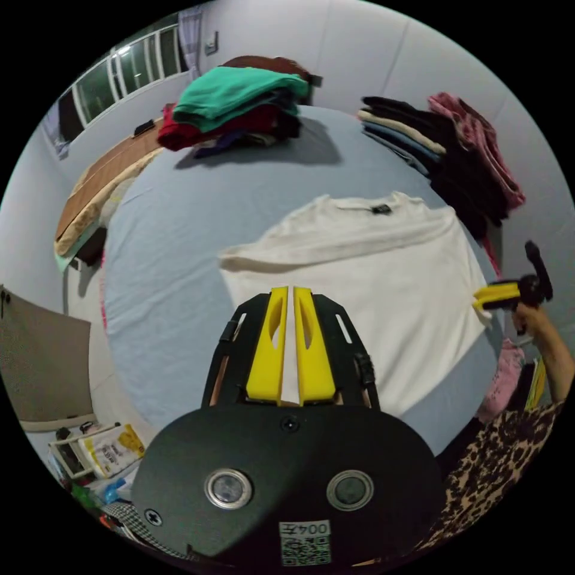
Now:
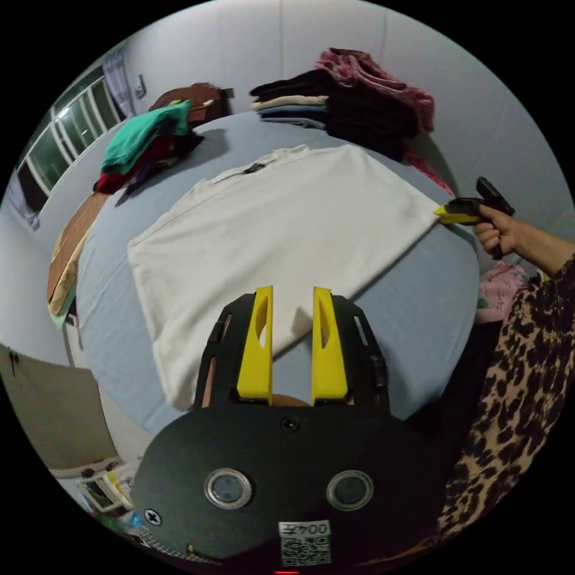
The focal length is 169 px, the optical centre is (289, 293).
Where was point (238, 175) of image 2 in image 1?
[366, 212]
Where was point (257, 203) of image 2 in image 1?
[394, 269]
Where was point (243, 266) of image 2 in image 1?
[384, 347]
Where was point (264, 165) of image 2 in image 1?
[390, 210]
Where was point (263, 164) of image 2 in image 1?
[389, 208]
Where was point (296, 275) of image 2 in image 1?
[417, 364]
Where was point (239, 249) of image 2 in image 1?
[382, 326]
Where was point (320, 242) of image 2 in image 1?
[434, 333]
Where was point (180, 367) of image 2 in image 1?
hidden
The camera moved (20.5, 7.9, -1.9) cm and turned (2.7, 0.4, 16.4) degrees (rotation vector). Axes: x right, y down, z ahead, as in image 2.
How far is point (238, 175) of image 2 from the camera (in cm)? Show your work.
Match in image 1: (366, 212)
Lens distortion: too large to triangulate
Depth by eye ≈ 30.3 cm
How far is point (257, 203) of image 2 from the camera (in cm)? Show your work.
Match in image 1: (394, 269)
Lens distortion: too large to triangulate
Depth by eye ≈ 26.3 cm
